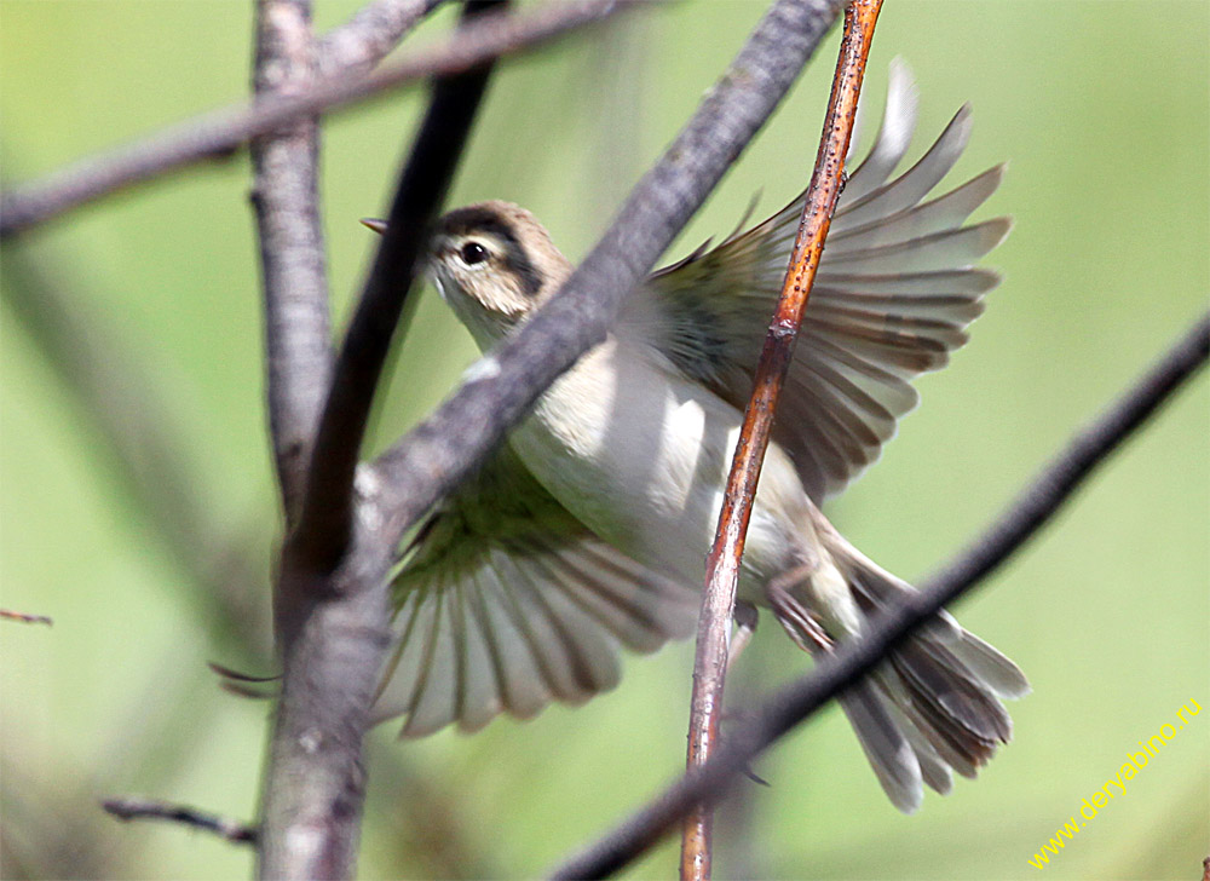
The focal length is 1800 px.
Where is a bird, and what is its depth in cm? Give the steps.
Position in the image: (669, 447)
Edge pixels: (403, 725), (1002, 174)
Apparent size = √((1002 − 403)² + (725 − 174)²) = 814 px
True size ≈ 11.3 cm
Depth = focal length × true size / apparent size = 1800 × 11.3 / 814 = 25.0 cm
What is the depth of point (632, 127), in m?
0.179
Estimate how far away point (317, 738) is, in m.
0.141
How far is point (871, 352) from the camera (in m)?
0.237
